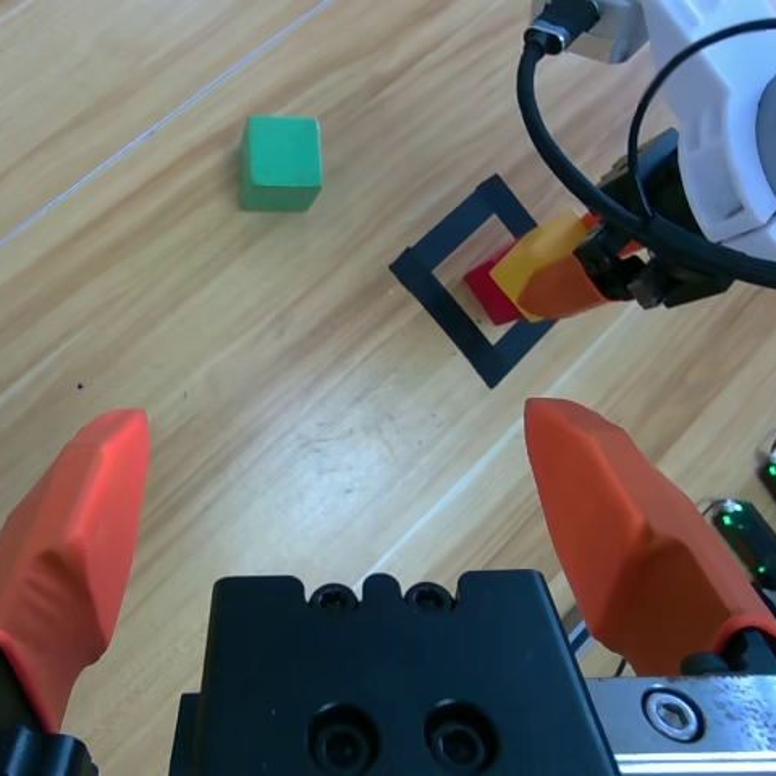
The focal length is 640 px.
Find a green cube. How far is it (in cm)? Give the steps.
Pixel: (280, 152)
Opposite edges: (282, 117), (282, 210)
Size in pixels = 210 - 117 = 93 px
Real size ≈ 5.2 cm
Distance = focal length · real size / size in pixels = 640 · 5.2 / 93 = 35.8 cm
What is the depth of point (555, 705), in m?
0.06
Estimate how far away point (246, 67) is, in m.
0.39
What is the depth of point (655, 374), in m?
0.44
